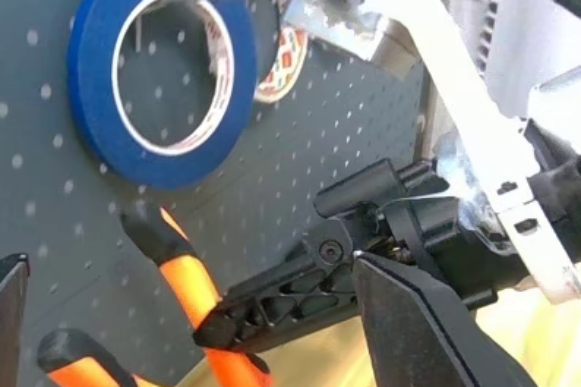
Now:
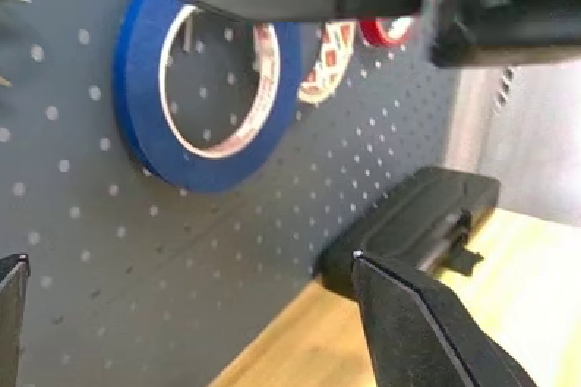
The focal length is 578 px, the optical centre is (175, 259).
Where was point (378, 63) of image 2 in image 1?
[339, 66]
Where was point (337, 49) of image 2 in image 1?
[292, 50]
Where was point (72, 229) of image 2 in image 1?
[28, 225]
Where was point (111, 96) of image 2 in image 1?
[65, 92]
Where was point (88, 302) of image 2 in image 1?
[48, 297]
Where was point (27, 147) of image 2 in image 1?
out of view
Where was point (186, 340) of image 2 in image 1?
[152, 337]
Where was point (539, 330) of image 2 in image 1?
[503, 321]
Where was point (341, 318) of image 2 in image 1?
hidden
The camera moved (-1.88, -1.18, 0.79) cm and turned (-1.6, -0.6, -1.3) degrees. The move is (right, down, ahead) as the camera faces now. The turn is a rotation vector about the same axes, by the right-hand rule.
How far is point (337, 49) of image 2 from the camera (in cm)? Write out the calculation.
Match in image 1: (292, 50)
Lens distortion: small
Without the rotation = (292, 50) rotated by (1.6, 0.6, 1.3) degrees = (305, 34)
Parallax in x = 305 - 337 = -32 px
Pixels from centre = 305 - 175 = 130 px
Depth = (focal length * move right - pixels from centre * move ahead) / parallax = (578 * (-1.88) - 130 * 0.79) / (-32) = (-1086.64 - 102.7) / (-32) = -1189.34 / (-32) = 37.2 cm
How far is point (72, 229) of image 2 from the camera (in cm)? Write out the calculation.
Match in image 1: (28, 225)
Lens distortion: small
Without the rotation = (28, 225) rotated by (1.6, 0.6, 1.3) degrees = (35, 206)
Parallax in x = 35 - 72 = -37 px
Pixels from centre = 35 - 175 = -140 px
Depth = (focal length * move right - pixels from centre * move ahead) / parallax = (578 * (-1.88) - (-140) * 0.79) / (-37) = (-1086.64 - (-110.6)) / (-37) = -976.04 / (-37) = 26.4 cm
